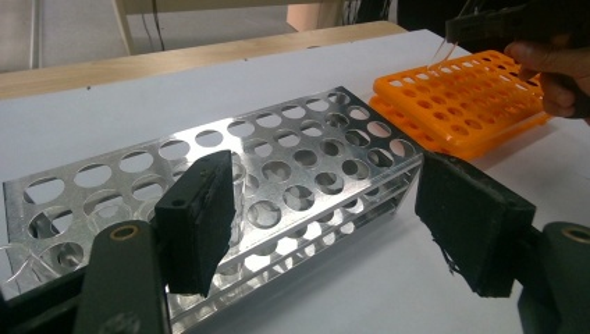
Compute the depth of the surface at (x=248, y=24) in camera coordinates. (in cm)
221.7 centimetres

Compute the depth of the surface at (x=273, y=121) in camera coordinates. (in cm)
23.6 centimetres

Compute the depth of the surface at (x=283, y=308) in camera coordinates. (in cm)
20.3 centimetres

Compute the depth of the surface at (x=561, y=78) in camera coordinates. (in cm)
27.5 centimetres

Compute the depth of the surface at (x=390, y=227) in camera coordinates. (in cm)
25.9 centimetres

Compute the depth of the surface at (x=63, y=156) in camera coordinates. (in cm)
27.3 centimetres

Would you say the surface at (x=356, y=56) lies more than 35 centimetres from where the camera is?
Yes

Find the distance between the surface at (x=390, y=227) and the surface at (x=248, y=24). (in cm)
228.7 centimetres

